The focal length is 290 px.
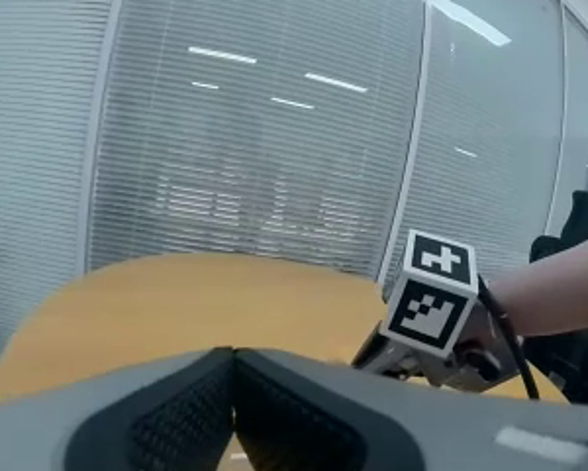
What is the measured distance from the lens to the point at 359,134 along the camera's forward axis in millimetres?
1045

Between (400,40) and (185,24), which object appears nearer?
(185,24)

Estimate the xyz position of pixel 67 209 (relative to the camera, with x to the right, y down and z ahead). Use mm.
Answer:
(-755, -76, 809)

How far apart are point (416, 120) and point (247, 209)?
73.2 centimetres

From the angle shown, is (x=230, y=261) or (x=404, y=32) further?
(x=404, y=32)

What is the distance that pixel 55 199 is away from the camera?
78.8 centimetres

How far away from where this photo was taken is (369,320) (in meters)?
0.690

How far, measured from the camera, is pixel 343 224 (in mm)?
1114

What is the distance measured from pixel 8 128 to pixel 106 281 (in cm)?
73.9

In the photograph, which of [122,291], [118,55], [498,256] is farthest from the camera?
[498,256]

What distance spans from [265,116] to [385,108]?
1.507 ft

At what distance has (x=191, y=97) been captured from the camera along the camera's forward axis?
33.28 inches

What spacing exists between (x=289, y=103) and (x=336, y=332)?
28.84 inches

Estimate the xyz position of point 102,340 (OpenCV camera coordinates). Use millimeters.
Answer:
(-270, 161, 365)

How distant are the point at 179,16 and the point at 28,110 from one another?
0.611 metres

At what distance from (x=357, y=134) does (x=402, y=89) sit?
27.0 cm

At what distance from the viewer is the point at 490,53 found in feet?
3.768

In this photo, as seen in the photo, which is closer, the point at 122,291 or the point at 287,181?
the point at 122,291

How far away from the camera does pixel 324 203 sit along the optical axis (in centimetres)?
107.0

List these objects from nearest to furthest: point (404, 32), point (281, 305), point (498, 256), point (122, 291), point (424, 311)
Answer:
point (424, 311), point (122, 291), point (281, 305), point (404, 32), point (498, 256)

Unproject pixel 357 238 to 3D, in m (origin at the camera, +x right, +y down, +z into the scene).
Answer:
(0.243, 0.013, 1.146)

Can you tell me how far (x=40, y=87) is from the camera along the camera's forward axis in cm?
67.3

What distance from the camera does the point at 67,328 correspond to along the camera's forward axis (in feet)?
1.166
